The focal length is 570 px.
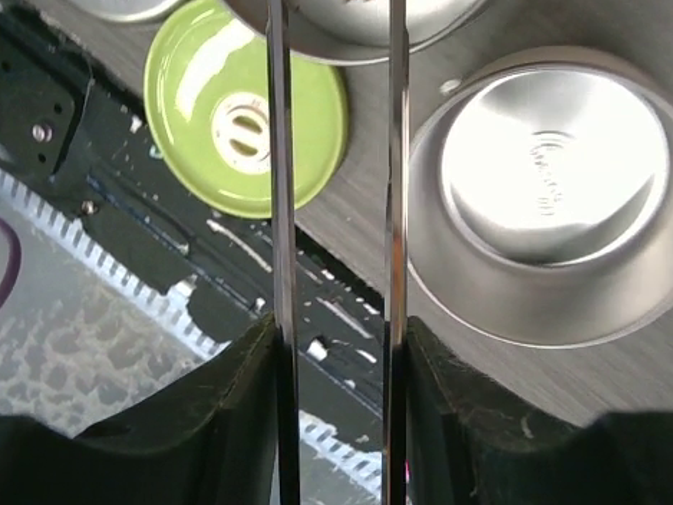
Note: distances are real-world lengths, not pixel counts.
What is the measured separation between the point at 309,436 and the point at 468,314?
202mm

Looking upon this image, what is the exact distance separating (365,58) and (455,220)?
0.310 feet

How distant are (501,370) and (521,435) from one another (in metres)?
0.263

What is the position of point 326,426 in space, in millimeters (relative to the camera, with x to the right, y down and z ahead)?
(-7, 119, 385)

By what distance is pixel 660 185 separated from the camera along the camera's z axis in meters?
0.241

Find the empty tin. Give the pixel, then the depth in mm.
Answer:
[561,195], 259 mm

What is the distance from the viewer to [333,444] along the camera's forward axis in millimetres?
390

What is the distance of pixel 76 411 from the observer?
1.579ft

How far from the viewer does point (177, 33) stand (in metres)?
0.283

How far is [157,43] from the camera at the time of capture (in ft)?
0.941

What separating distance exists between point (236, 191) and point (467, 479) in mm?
270

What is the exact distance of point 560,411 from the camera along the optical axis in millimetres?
318

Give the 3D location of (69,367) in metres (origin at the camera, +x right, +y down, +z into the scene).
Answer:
(-0.217, 0.094, 0.459)

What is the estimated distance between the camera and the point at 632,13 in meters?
0.224

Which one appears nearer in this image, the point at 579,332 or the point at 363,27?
the point at 579,332

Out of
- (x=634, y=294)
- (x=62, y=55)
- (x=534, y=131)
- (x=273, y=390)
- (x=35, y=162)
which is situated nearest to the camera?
(x=273, y=390)

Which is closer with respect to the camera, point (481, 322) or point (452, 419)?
point (452, 419)

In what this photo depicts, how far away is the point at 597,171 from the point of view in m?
0.250
